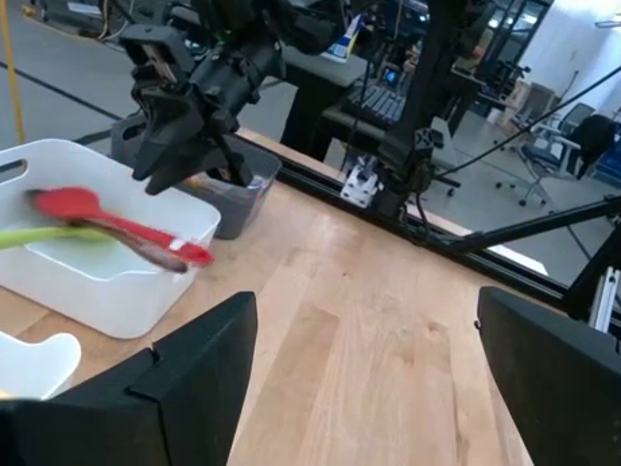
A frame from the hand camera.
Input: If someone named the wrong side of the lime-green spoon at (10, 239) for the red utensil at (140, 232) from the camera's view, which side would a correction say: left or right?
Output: Right
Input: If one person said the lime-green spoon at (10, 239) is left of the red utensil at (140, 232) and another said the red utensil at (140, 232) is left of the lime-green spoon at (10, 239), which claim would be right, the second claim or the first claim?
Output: The first claim
